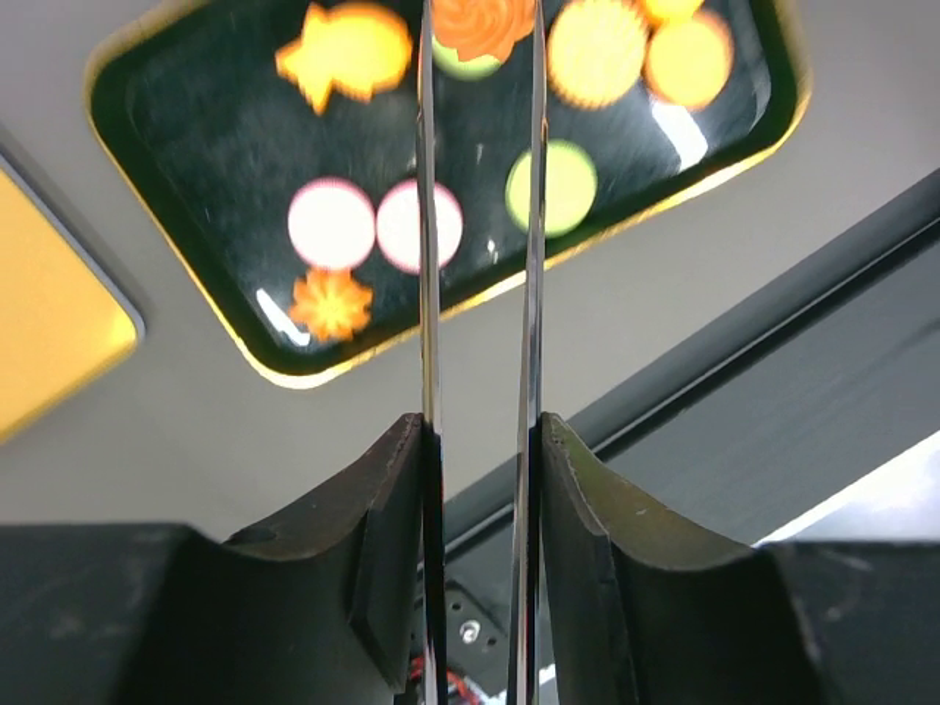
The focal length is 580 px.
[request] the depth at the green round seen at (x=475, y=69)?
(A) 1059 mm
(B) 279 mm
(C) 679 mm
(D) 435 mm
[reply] (B) 279 mm
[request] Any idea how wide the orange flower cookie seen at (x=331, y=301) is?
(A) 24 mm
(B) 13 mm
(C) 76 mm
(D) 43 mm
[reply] (D) 43 mm
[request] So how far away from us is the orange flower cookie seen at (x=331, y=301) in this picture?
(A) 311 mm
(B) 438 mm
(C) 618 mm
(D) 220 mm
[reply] (A) 311 mm
